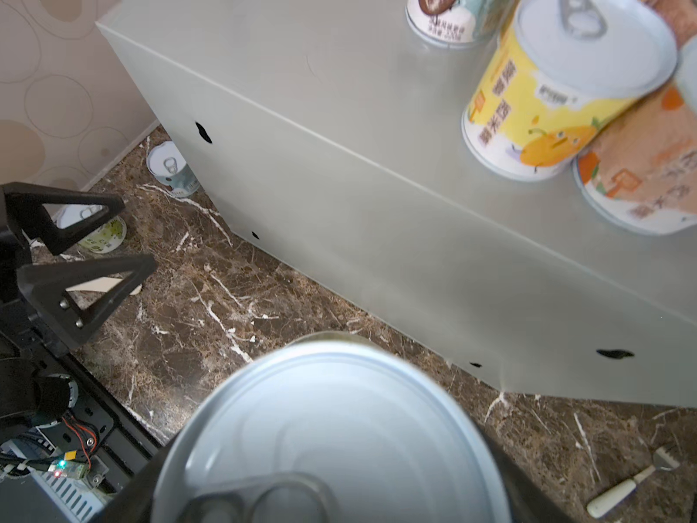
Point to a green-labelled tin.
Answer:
(104,236)

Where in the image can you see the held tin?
[333, 435]

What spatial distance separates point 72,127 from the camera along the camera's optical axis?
52.2cm

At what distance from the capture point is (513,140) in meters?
0.17

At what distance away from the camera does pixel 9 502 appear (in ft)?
1.27

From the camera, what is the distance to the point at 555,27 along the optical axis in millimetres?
150

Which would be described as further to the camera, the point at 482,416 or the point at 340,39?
the point at 482,416

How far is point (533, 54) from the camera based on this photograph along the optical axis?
14.1cm

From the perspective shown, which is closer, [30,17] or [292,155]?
[292,155]

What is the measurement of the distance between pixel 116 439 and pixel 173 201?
38.5 centimetres

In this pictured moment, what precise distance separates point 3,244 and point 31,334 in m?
0.07

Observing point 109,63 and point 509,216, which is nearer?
point 509,216

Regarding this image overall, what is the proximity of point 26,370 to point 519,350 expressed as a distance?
1.920 feet

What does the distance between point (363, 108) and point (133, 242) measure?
526 mm

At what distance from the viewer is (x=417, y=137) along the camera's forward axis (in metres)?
0.20

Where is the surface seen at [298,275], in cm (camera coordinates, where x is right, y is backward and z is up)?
(-9.1, -52.3, -2.4)

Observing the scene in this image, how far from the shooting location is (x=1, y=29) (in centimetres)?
38.8

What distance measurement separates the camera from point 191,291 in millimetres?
500

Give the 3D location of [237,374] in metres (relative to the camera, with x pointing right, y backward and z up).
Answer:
(-0.029, -0.076, -0.028)
